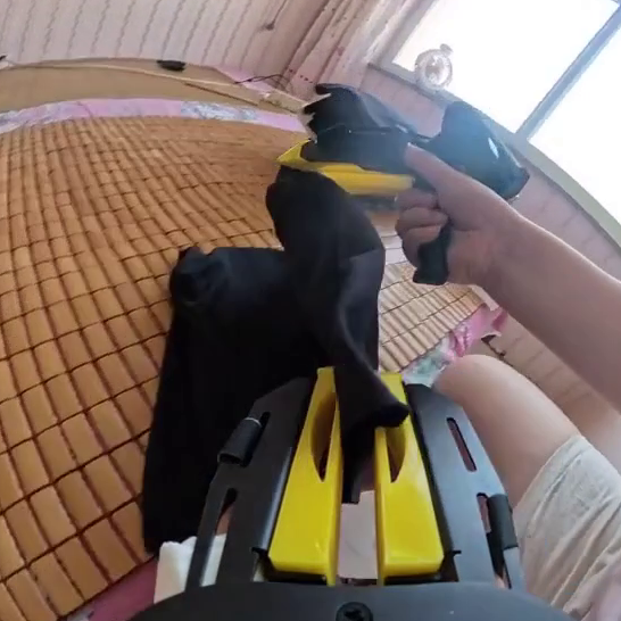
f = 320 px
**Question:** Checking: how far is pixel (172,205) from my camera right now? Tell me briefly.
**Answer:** Relative to the camera, pixel (172,205) sits at a depth of 18.3 inches.

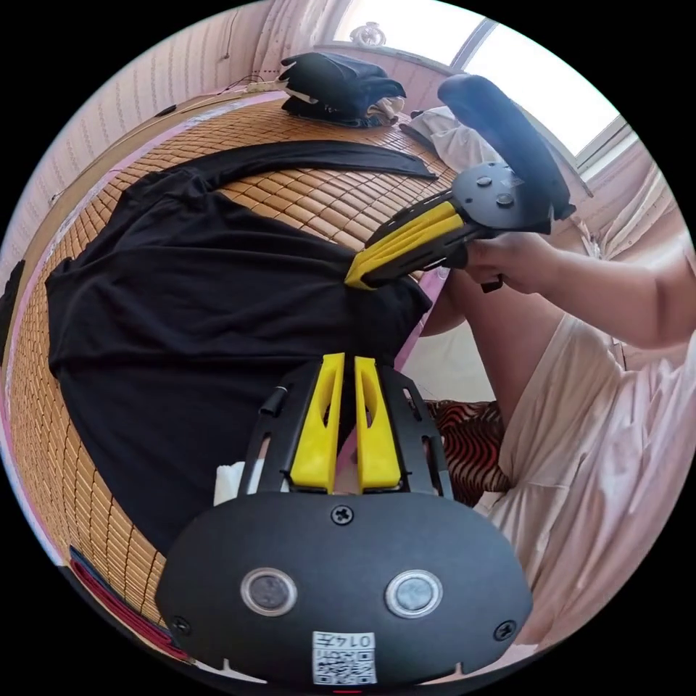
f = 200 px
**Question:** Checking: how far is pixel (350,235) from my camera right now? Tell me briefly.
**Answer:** Relative to the camera, pixel (350,235) sits at a depth of 9.3 inches.

